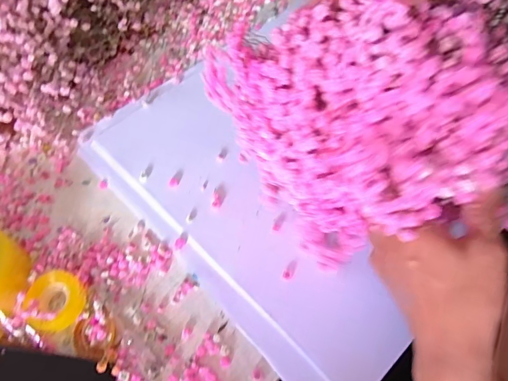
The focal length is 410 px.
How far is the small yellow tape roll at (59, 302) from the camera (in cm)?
42.2
